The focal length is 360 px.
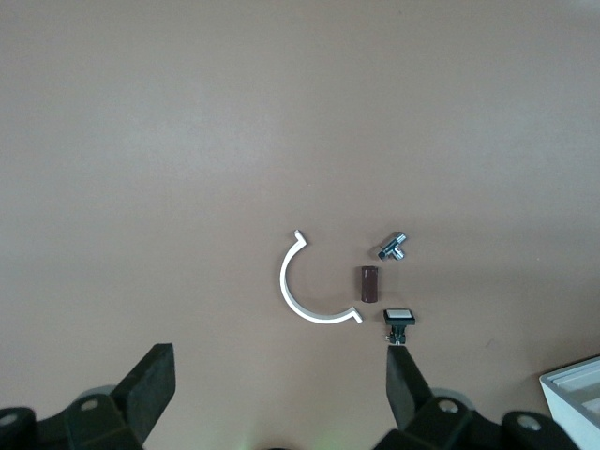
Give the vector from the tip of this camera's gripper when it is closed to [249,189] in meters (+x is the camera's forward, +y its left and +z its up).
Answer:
(0.483, 0.084, 0.132)

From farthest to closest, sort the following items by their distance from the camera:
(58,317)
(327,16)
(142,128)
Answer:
(58,317), (142,128), (327,16)

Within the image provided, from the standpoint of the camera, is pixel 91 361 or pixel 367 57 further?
pixel 91 361

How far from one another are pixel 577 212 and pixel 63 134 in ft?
3.024

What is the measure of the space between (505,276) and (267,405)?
0.508m

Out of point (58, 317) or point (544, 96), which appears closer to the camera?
point (544, 96)

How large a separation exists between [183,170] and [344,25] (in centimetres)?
37.0

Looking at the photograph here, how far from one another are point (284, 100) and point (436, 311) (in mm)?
465

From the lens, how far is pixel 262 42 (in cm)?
61.1

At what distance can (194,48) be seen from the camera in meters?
0.617

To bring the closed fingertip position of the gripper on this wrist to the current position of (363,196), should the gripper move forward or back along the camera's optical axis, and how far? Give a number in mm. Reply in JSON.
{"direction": "forward", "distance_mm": 476}

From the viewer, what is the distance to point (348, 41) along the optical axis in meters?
0.604

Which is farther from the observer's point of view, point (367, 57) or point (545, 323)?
point (545, 323)

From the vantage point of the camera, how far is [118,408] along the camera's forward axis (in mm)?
111

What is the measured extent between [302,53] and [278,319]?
471mm

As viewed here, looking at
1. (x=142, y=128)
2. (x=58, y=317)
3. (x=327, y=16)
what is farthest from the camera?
(x=58, y=317)

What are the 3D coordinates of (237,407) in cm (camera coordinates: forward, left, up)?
(70.9, 12.8, -35.0)

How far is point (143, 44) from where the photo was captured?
62.1 centimetres

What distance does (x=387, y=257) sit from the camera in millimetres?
650

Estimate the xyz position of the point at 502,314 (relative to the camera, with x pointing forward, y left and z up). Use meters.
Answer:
(0.659, -0.364, -0.156)

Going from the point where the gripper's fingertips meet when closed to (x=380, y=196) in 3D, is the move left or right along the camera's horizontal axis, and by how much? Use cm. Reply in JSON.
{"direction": "right", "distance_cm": 14.6}

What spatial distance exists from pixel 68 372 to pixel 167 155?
478mm

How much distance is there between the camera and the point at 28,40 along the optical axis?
0.629 metres

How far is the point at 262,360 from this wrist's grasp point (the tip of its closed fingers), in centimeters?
56.5

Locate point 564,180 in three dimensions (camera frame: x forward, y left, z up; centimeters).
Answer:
(62.0, -45.1, 8.4)

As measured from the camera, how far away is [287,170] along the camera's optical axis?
639 millimetres

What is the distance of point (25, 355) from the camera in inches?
28.11
